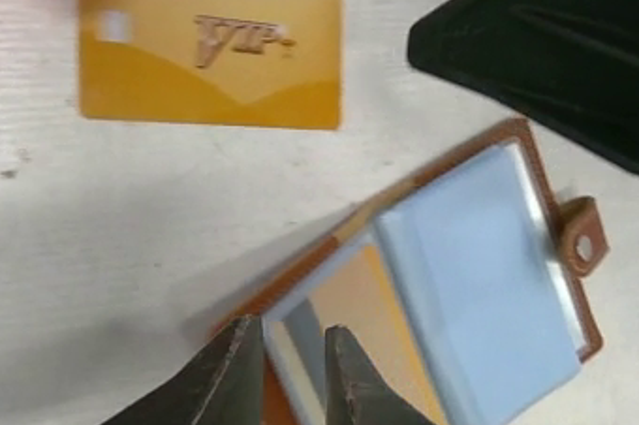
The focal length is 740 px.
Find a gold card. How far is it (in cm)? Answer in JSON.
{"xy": [203, 31], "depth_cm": 22.1}
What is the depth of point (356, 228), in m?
0.250
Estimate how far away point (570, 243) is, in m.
0.269
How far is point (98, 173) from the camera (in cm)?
21.0
